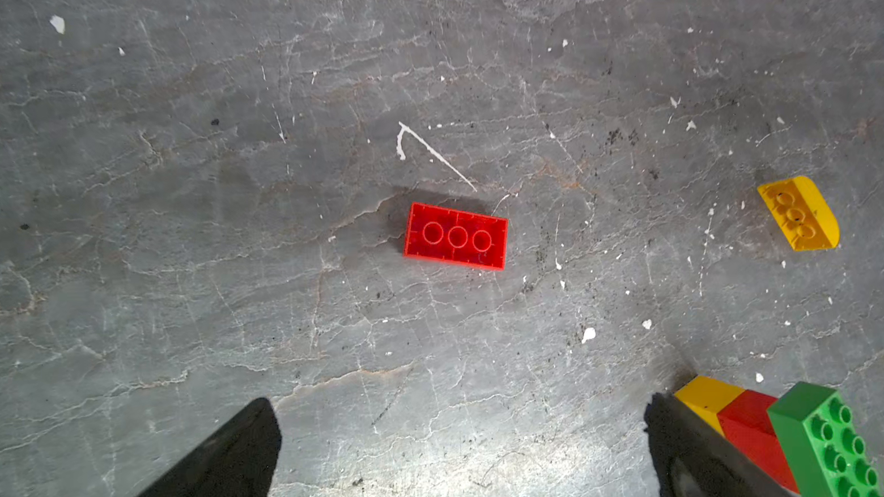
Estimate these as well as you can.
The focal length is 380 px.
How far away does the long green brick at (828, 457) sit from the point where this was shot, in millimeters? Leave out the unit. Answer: 197
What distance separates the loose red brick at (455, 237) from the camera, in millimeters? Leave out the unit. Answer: 243
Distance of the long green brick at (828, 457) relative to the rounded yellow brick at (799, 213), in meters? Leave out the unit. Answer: 0.20
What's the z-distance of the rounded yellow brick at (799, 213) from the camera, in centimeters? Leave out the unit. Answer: 33
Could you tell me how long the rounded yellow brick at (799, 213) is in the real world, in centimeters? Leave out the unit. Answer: 6
